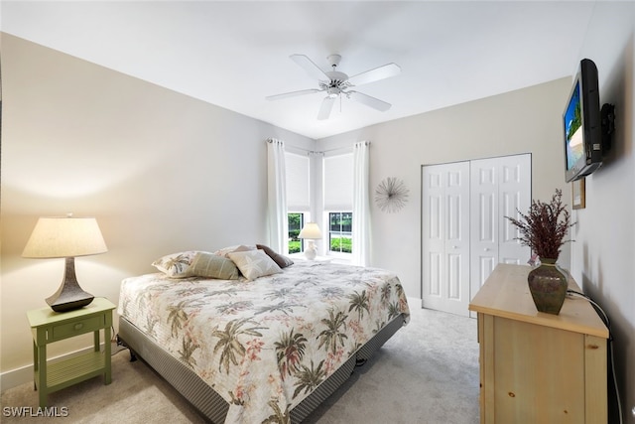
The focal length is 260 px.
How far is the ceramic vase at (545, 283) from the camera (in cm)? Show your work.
Edges: (548, 258), (548, 313)
Real size ~ 27.7 cm
Apparent size = 313 - 258 = 55 px
Distance from the camera = focal length * real size / apparent size = 260 * 27.7 / 55 = 130.9 cm
